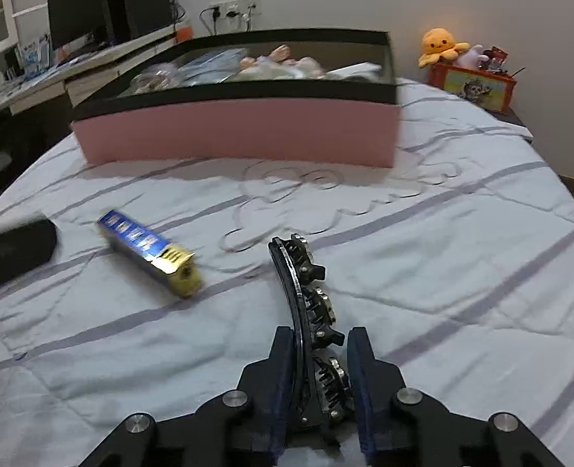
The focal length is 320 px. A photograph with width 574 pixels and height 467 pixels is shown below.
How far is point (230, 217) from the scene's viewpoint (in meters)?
0.180

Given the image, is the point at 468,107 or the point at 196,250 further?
the point at 468,107

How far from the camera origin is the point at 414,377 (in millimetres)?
103

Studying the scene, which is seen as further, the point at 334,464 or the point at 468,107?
the point at 468,107

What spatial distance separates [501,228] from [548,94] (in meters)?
1.503

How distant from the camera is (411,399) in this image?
6.7cm

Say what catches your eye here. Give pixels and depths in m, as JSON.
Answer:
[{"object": "curved black hair clip", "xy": [306, 296], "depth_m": 0.128}, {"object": "pink box", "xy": [242, 141], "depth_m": 0.218}]

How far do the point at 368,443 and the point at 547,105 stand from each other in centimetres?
165.9

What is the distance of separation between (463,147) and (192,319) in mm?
220

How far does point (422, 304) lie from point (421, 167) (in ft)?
0.359

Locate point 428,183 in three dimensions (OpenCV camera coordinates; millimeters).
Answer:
(87, -32, 186)

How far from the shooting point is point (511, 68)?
3.306 feet

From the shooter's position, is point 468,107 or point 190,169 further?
point 468,107

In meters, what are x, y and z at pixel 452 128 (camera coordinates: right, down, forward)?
(0.138, -0.092, 0.239)

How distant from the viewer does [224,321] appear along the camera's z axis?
0.131 m

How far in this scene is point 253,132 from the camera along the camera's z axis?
21.1 cm

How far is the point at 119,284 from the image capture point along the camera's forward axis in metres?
0.152

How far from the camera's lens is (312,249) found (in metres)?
0.155
